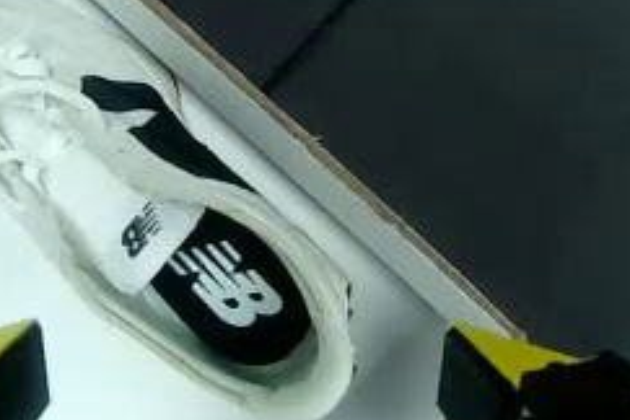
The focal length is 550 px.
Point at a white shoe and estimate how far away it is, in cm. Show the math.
Pixel: (60, 112)
Edge pixels: (62, 271), (206, 145)
Span in pixels = √((206 - 62)² + (271 - 145)²) = 191 px
True span ≈ 8.5 cm
Distance = focal length × true span / span in pixels = 550 × 8.5 / 191 = 24.5 cm
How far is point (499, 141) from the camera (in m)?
0.316
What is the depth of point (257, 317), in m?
0.262
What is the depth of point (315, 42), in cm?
32.3
